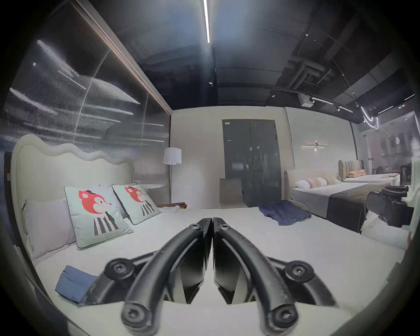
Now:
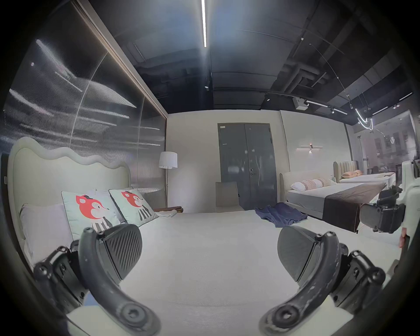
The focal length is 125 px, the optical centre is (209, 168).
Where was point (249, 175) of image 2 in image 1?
[254, 172]
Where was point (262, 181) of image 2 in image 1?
[267, 178]
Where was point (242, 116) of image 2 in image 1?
[247, 112]
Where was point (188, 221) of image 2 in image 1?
[190, 217]
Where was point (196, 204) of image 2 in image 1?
[200, 200]
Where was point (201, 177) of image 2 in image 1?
[205, 174]
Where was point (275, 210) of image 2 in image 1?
[278, 208]
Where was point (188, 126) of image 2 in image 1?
[193, 122]
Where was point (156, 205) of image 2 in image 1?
[159, 200]
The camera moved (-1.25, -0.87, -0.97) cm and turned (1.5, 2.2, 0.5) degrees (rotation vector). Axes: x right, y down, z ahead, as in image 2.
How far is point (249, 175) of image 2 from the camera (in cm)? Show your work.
In image 1: (254, 172)
Lens distortion: small
Without the rotation = (254, 172) rotated by (-1.5, -2.2, -0.5) degrees = (249, 175)
Disparity in x = 249 − 249 = 0 px, too small to triangulate
Depth by eye ≈ 299.0 cm
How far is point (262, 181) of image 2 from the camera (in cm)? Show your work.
In image 1: (267, 178)
Lens distortion: small
Without the rotation = (267, 178) rotated by (-1.5, -2.2, -0.5) degrees = (261, 181)
Disparity in x = 261 − 262 = -1 px, too small to triangulate
Depth by eye ≈ 296.4 cm
